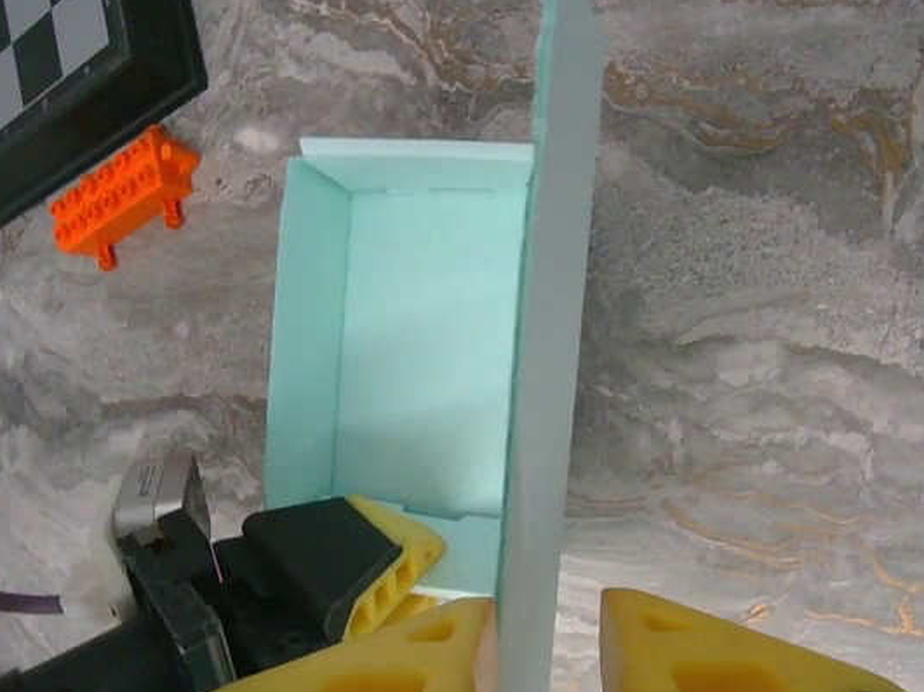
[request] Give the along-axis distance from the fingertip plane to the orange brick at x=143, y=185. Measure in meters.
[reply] 0.298
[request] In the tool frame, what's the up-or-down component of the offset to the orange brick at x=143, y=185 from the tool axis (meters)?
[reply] up: 0.008
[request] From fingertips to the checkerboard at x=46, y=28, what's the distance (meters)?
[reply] 0.442
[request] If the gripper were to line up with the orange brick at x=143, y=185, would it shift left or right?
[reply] left
